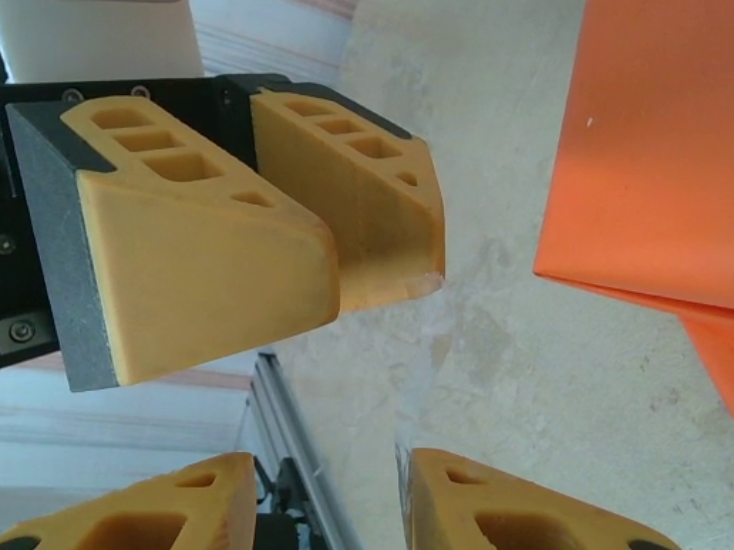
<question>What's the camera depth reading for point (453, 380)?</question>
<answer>359 mm</answer>
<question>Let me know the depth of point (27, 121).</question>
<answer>92 mm</answer>
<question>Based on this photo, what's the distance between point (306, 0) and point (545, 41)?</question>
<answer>414 mm</answer>
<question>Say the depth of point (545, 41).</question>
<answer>328 mm</answer>
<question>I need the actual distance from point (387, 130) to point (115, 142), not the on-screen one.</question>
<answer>60 mm</answer>
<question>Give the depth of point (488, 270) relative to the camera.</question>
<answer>343 mm</answer>
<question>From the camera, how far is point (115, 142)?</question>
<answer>91 mm</answer>
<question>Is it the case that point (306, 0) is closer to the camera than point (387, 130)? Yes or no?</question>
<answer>no</answer>
